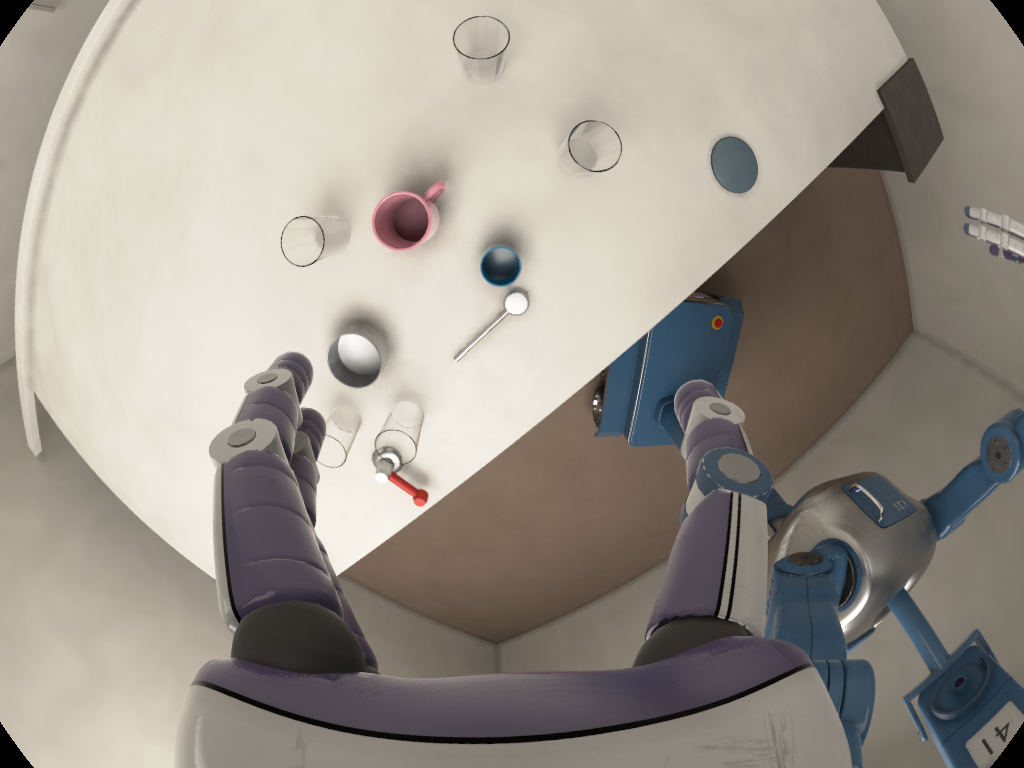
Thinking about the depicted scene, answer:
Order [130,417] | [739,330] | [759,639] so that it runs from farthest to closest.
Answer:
[739,330], [130,417], [759,639]

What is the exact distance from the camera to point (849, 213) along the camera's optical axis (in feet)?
3.75

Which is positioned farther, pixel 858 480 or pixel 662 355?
pixel 662 355

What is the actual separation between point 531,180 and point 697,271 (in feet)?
1.07

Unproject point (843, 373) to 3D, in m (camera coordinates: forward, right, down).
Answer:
(1.549, 1.939, -0.061)

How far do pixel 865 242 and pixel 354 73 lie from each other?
7.449ft

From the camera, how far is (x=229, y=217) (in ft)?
1.57

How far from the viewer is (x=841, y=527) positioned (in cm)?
37.7

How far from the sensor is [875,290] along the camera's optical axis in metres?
1.32

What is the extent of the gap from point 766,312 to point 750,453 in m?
1.71

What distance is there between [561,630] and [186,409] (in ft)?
8.59

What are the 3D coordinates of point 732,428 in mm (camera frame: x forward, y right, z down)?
(96, 65, 13)

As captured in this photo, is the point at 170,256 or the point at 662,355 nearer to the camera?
the point at 170,256

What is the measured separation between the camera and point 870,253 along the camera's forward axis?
4.032 feet

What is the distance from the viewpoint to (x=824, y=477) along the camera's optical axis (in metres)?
1.59

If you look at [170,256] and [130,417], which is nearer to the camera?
[170,256]

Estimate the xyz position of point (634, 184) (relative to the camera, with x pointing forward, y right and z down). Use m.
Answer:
(0.511, 0.196, -0.320)

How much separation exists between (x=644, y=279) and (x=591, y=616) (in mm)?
2422

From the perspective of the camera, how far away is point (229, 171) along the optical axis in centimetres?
44.2

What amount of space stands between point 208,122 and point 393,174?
1.360 feet

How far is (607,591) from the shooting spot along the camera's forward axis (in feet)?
7.28

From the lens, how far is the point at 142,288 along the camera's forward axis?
505 millimetres

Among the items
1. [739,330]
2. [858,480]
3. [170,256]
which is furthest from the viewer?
[739,330]
